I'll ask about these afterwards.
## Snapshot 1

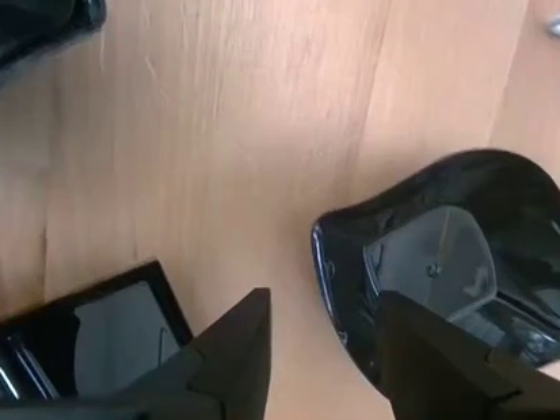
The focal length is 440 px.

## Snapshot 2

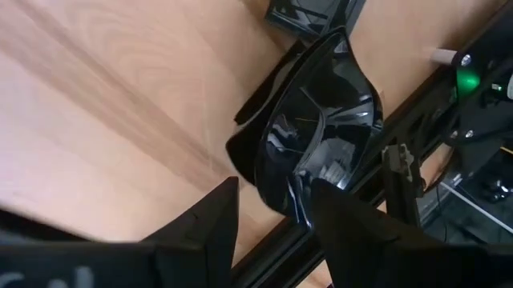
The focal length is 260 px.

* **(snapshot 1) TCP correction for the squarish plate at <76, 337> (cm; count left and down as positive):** (+7.8, +2.3)
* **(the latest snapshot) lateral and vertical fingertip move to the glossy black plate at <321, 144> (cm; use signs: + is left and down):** (-2.8, -0.1)
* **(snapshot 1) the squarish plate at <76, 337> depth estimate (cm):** 14.1
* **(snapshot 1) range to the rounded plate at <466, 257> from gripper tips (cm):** 7.2
